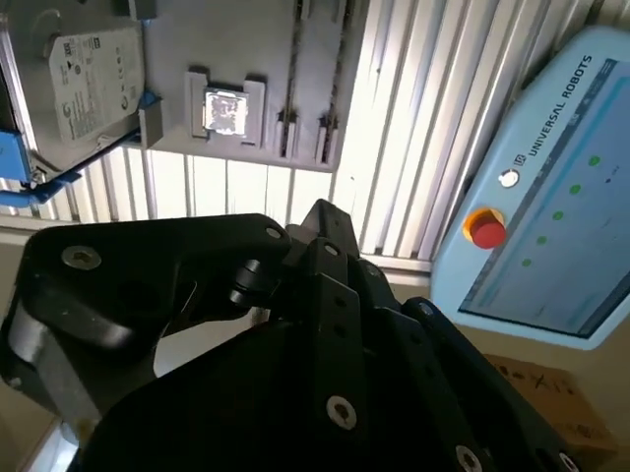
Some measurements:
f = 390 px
the red button breadth ... 0.031 m.
